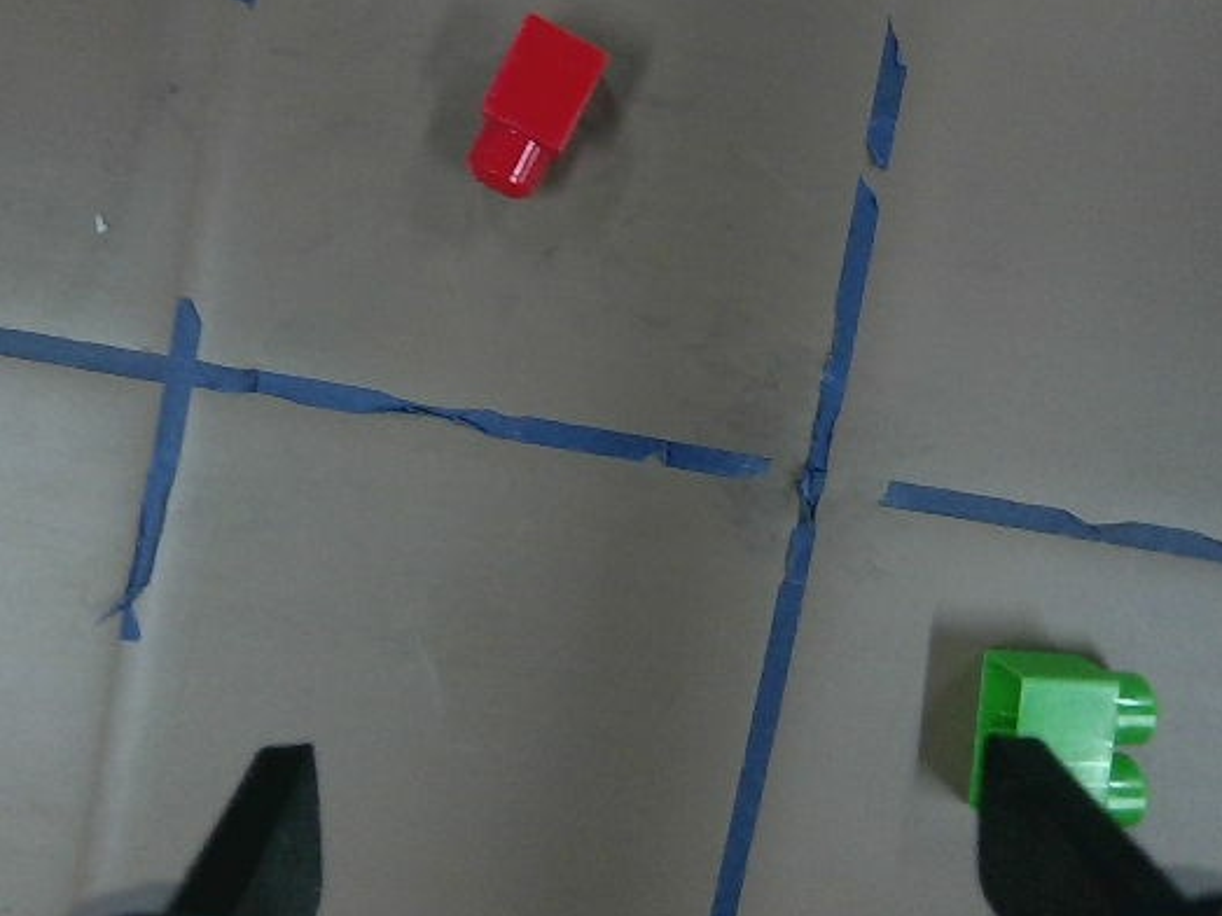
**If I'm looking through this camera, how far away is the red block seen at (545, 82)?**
0.364 m

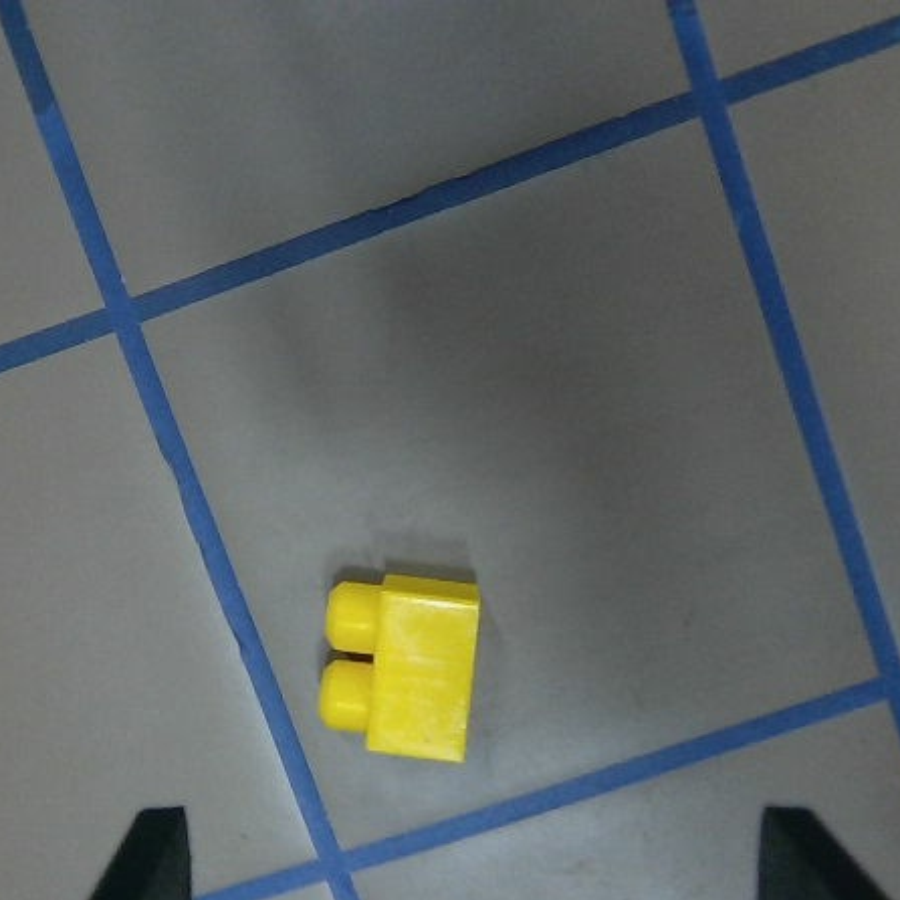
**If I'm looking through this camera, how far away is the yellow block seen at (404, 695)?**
0.347 m

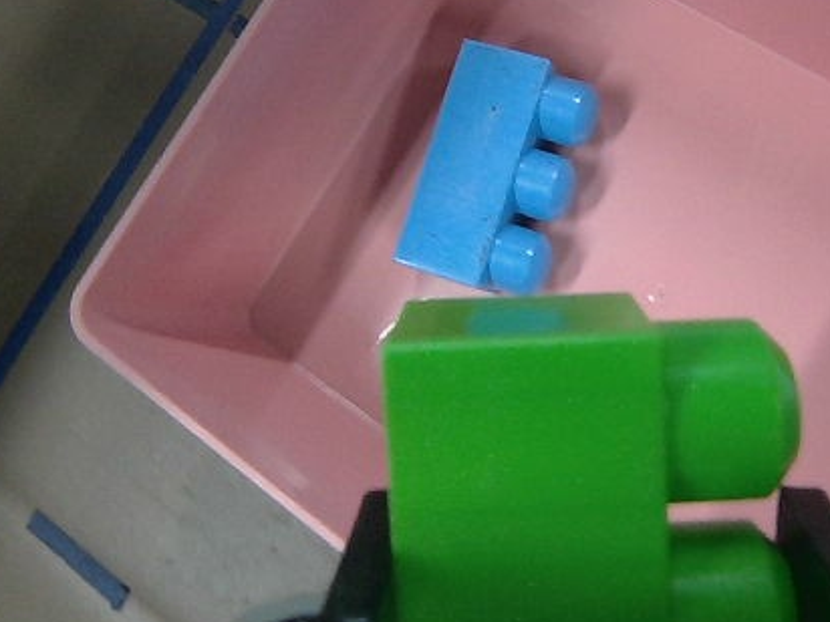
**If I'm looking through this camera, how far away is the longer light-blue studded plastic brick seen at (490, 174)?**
0.368 m

